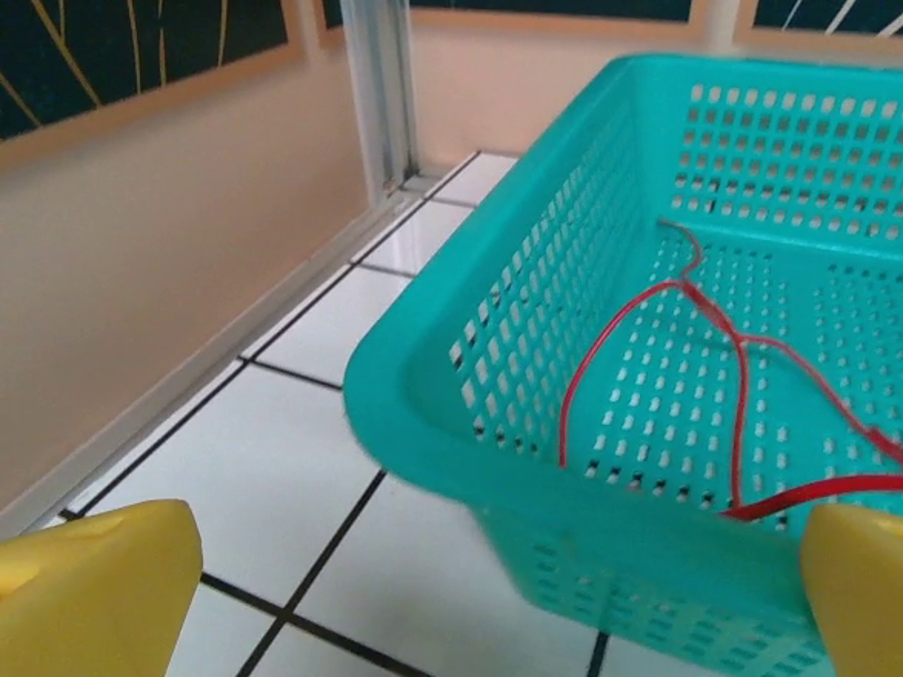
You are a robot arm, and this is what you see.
The distance from the gripper fingertips to the teal basket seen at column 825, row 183 is what, in centimeters? Use a full sentence.
The teal basket is located 35.6 cm from the end effector's fingertips.
